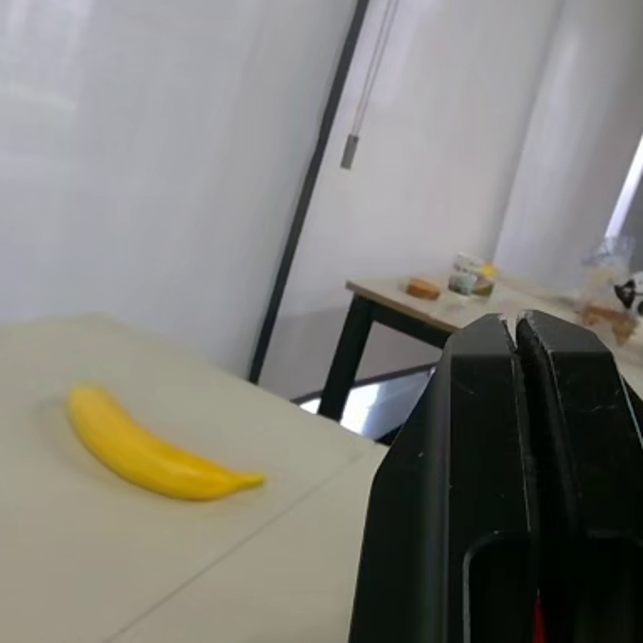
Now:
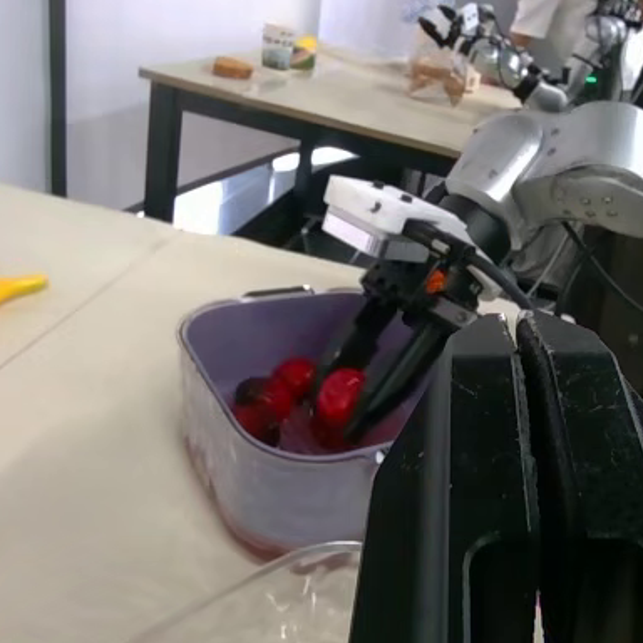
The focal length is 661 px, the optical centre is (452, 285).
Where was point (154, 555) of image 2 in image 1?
out of view
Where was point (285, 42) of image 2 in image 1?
[471, 272]
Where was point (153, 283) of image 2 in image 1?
[348, 497]
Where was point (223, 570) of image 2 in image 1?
out of view
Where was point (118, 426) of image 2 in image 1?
out of view
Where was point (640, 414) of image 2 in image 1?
on the gripper
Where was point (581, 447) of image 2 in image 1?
on the gripper
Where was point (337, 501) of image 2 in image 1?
out of view
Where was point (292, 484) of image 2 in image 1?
out of view
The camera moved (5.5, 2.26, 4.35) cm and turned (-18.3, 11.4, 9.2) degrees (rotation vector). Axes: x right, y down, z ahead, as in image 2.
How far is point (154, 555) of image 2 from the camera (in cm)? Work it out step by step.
Same point in image 1: out of view, so can't triangulate
Depth by eye ≈ 30.5 cm
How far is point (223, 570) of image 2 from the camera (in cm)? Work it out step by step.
Same point in image 1: out of view, so can't triangulate
Depth by eye ≈ 30.5 cm
